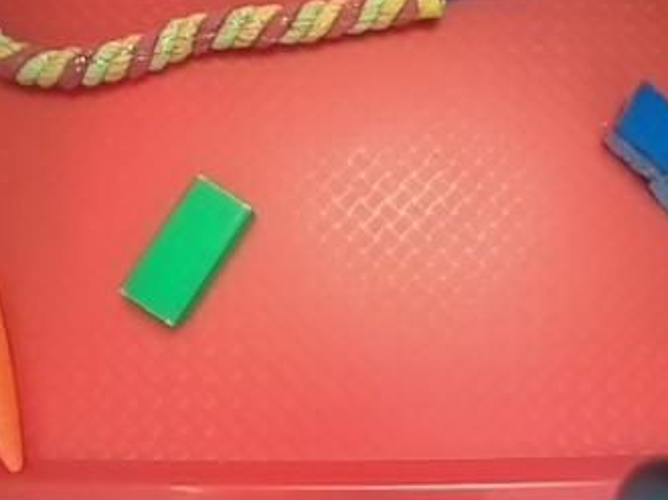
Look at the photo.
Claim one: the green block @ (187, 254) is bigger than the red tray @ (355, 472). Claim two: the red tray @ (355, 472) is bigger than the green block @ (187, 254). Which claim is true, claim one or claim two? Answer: claim two
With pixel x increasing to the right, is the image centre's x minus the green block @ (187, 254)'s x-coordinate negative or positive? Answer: positive
